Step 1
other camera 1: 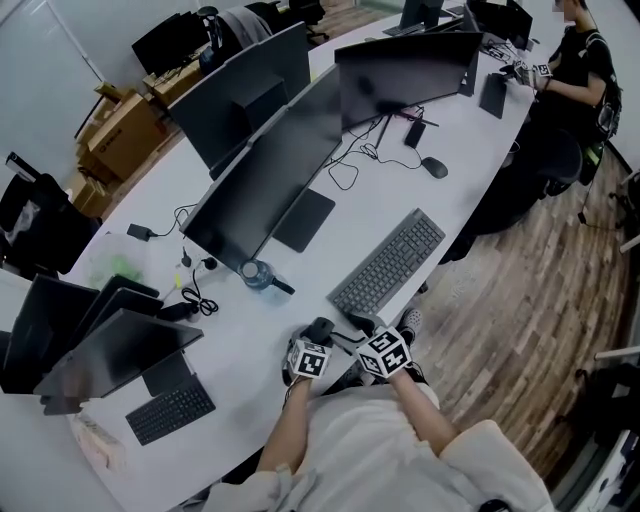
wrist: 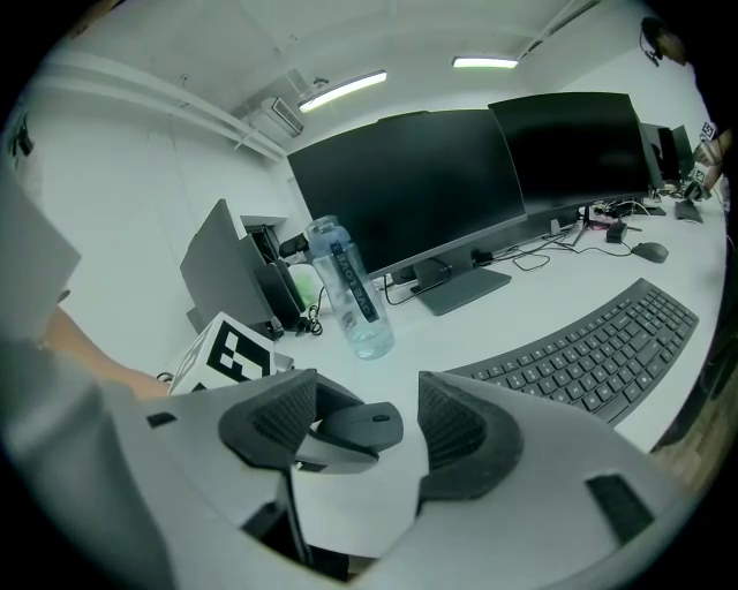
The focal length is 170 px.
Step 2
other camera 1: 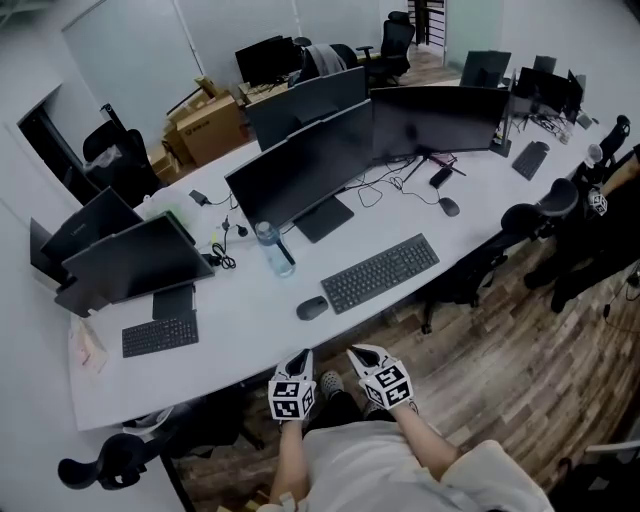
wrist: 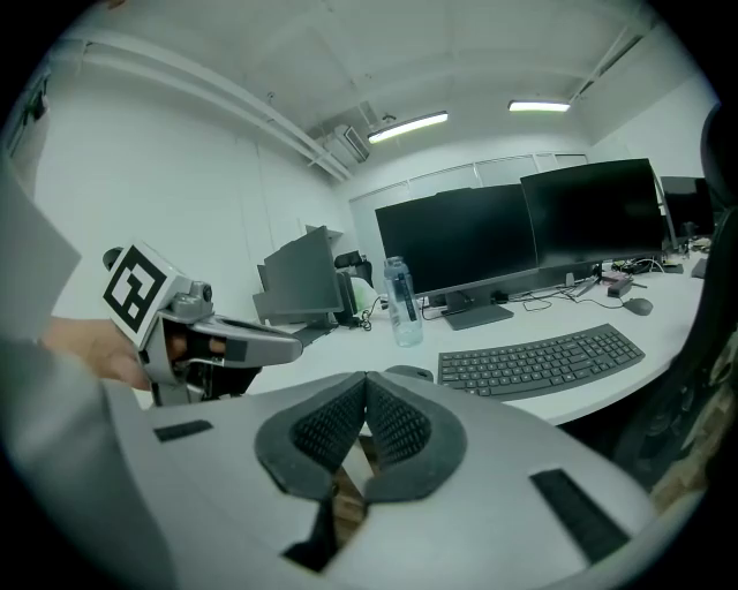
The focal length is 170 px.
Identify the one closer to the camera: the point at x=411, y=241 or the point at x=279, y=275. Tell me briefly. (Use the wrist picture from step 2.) Looks like the point at x=411, y=241.
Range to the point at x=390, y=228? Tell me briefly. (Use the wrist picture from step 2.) Close to 54.5 centimeters.
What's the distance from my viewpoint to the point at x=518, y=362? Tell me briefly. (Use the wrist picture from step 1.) 15.3 centimeters.
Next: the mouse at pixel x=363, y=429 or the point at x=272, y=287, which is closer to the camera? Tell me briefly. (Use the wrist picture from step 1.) The nearer one is the mouse at pixel x=363, y=429.
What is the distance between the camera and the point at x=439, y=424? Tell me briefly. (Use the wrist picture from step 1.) Its depth is about 6.3 centimeters.
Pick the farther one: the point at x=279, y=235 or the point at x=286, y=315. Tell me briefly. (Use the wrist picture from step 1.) The point at x=279, y=235, it's more distant.
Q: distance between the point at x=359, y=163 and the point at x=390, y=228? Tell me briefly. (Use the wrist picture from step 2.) I'd say 329.0 centimeters.
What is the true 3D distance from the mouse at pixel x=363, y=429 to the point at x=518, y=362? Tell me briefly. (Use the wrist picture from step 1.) approx 18.8 centimeters
